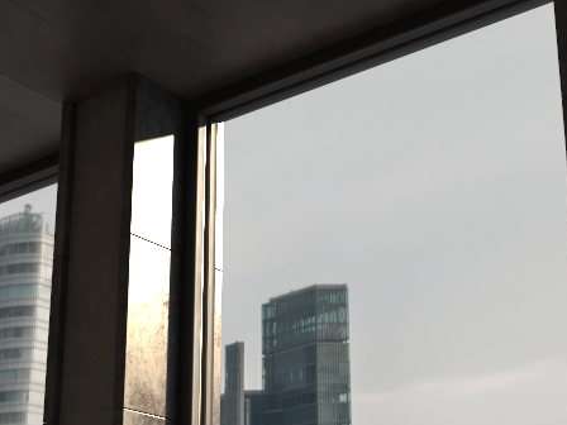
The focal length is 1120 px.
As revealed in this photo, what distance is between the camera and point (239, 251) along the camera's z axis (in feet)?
12.6

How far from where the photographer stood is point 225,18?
12.0ft

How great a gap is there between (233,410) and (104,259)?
2.27 feet

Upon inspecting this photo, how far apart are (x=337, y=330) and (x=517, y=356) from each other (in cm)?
62

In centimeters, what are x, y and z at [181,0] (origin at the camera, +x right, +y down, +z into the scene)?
(-32, -66, 358)

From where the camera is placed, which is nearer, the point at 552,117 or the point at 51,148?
the point at 552,117

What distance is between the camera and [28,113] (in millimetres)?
4261

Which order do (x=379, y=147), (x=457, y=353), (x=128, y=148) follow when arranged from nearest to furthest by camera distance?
(x=457, y=353) < (x=379, y=147) < (x=128, y=148)

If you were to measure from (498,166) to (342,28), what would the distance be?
0.76 metres

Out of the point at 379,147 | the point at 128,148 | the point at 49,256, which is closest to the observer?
the point at 379,147

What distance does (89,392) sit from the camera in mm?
3679

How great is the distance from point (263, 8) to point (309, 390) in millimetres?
1216

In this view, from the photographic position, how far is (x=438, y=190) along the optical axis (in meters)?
3.41

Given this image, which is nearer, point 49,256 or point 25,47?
point 25,47

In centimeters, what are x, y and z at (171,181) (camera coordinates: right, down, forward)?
(-40, -11, 399)

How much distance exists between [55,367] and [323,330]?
956 mm

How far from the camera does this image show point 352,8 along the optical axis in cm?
362

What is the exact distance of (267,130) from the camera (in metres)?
3.93

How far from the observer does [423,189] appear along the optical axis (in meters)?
3.44

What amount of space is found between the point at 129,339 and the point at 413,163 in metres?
1.07

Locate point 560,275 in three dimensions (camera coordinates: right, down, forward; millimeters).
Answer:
(760, 173, 3073)

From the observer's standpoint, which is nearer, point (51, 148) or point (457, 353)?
point (457, 353)

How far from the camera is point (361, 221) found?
3.55 metres
